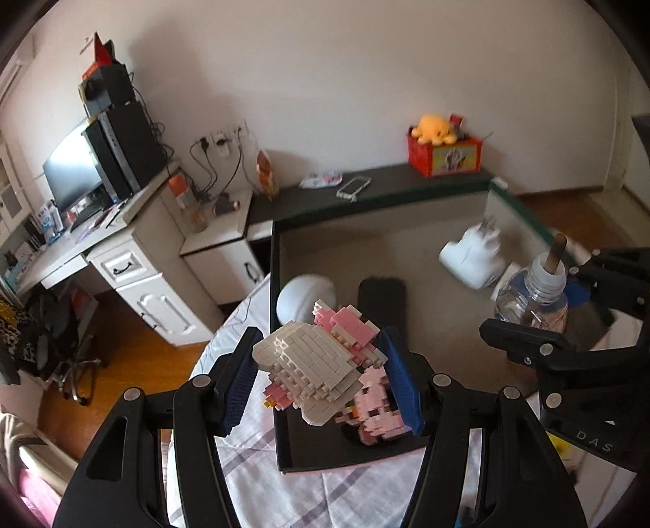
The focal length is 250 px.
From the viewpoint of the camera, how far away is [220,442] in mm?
155

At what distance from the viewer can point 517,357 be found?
3.52 inches

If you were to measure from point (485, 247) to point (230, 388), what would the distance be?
0.215 meters

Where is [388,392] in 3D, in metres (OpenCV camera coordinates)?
(0.042, 0.076, 0.134)

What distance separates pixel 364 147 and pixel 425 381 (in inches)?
47.32

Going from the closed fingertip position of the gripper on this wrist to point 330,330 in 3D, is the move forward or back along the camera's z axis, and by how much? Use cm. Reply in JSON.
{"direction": "back", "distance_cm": 2.6}

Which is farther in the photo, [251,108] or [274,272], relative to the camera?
[251,108]

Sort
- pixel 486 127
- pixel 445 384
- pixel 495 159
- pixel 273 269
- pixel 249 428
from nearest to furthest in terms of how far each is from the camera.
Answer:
pixel 445 384, pixel 249 428, pixel 273 269, pixel 486 127, pixel 495 159

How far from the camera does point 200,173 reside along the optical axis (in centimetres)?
105.5

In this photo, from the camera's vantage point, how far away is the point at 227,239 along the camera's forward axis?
902 millimetres

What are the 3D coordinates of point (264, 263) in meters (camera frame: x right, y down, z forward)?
(-0.227, -0.016, 1.033)

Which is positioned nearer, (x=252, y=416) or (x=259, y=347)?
(x=259, y=347)

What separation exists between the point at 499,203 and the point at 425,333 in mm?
199

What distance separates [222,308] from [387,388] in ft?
3.853

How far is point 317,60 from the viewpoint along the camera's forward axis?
2.601 ft

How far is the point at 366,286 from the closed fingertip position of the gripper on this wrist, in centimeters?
11.0

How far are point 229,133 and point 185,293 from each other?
72.5 cm

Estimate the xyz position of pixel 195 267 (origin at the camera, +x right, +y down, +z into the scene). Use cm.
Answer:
(-52.2, 0.0, 97.1)

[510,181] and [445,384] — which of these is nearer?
[445,384]

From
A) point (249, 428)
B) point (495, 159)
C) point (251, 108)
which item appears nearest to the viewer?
point (249, 428)

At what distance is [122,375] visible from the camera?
3.356 ft

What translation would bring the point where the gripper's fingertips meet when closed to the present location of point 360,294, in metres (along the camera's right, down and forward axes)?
(0.039, -0.010, 0.094)

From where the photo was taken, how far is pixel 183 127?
898 mm

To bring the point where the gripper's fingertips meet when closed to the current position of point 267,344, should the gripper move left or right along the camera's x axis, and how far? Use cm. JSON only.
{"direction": "left", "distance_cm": 2.0}

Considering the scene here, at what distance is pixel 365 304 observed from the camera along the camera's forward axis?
0.711 feet

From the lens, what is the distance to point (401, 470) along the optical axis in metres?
0.123

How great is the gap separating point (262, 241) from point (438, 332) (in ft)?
2.744
